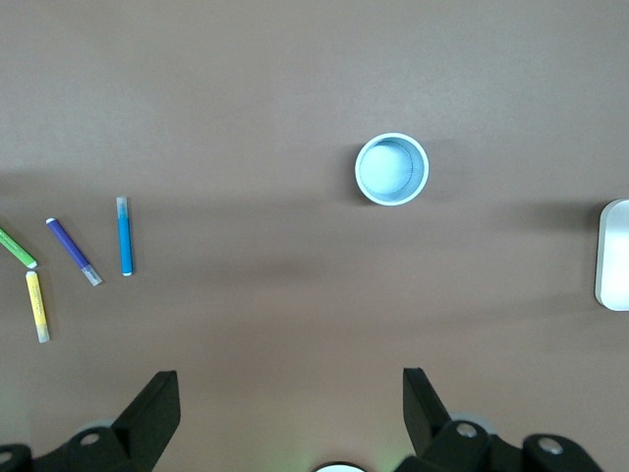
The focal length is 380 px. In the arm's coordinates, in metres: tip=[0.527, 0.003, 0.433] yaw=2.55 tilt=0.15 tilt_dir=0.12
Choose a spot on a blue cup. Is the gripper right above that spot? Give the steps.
Blue cup: at (392, 169)
Where the gripper would land: (339, 215)
Offset right in the picture ≈ 0.079 m
Offset up in the picture ≈ 0.070 m
Picture right, in the arm's axes = (cos(yaw), sin(yaw)) = (cos(2.55), sin(2.55)) = (-0.830, 0.558)
Picture up, in the arm's axes = (-sin(yaw), cos(yaw)) = (-0.558, -0.830)
Move = offset right · picture right + offset up · picture up = 0.079 · (-0.830, 0.558) + 0.070 · (-0.558, -0.830) = (-0.105, -0.014) m
Goal = tip + move = (0.527, 0.003) + (-0.105, -0.014) = (0.422, -0.011) m
Distance to move = √((-0.105)² + (-0.014)²) = 0.106 m
Lined up (within 0.02 m)? 0.106 ≥ 0.02, so no
